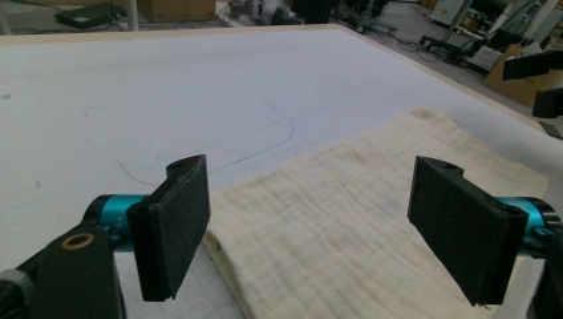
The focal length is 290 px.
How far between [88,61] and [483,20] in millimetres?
4595

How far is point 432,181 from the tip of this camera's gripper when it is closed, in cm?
4.4

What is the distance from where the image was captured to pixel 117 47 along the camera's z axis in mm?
313

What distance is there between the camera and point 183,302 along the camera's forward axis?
13.5cm

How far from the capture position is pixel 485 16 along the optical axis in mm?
3563

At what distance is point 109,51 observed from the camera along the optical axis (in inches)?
11.90

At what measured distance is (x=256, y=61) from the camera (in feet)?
1.182

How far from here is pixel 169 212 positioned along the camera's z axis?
0.070m

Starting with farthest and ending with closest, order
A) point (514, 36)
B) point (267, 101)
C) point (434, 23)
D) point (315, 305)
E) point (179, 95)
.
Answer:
point (434, 23), point (514, 36), point (267, 101), point (179, 95), point (315, 305)

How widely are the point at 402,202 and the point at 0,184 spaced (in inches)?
10.17

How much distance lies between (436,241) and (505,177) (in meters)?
0.263

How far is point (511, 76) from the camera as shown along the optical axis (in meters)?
0.305

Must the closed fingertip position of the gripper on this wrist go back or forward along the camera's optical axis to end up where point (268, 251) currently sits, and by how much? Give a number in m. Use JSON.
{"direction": "forward", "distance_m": 0.051}

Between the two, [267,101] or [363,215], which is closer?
[363,215]

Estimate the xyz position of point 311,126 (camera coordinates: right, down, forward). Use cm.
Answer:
(2.8, -3.1, 27.4)

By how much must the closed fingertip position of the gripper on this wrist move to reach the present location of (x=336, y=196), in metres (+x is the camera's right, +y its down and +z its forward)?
(0.030, 0.019, 0.097)

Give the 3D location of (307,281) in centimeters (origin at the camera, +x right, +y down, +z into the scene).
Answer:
(1.4, 6.6, 15.6)

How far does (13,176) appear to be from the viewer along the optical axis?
16.6 cm

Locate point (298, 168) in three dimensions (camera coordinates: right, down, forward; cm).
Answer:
(1.3, 0.7, 22.4)

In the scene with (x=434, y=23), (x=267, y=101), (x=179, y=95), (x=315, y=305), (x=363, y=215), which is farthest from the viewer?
(x=434, y=23)

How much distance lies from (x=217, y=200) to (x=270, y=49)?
0.924 feet

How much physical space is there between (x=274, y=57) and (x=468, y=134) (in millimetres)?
255

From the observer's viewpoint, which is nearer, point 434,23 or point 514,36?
point 514,36

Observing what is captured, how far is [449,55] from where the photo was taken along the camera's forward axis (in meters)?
2.956

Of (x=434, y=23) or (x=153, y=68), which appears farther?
(x=434, y=23)

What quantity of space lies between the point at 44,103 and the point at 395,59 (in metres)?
0.488

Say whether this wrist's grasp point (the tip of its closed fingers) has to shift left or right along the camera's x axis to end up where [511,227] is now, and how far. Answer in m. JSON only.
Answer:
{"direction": "right", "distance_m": 0.040}
